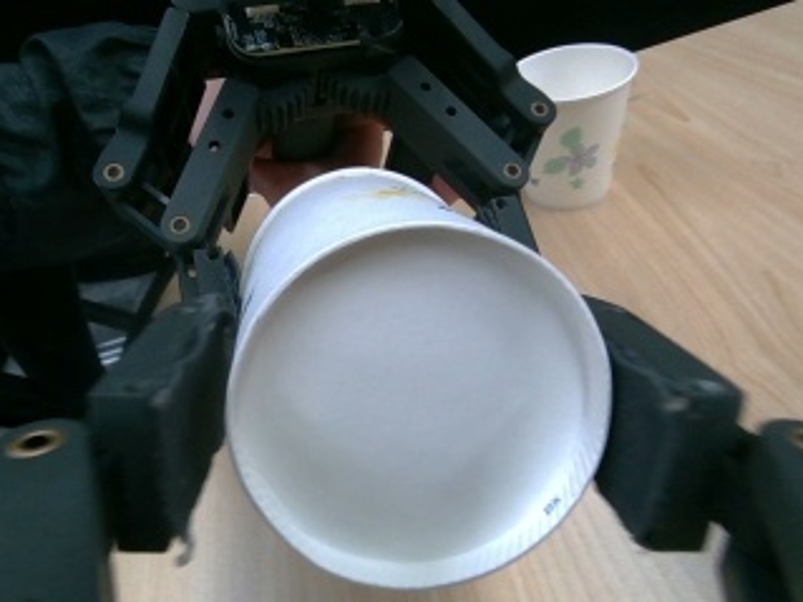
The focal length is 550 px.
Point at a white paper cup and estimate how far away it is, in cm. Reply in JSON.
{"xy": [421, 391], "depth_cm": 7.6}
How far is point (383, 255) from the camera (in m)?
0.07
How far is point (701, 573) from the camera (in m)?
0.19
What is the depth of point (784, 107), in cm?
36.8
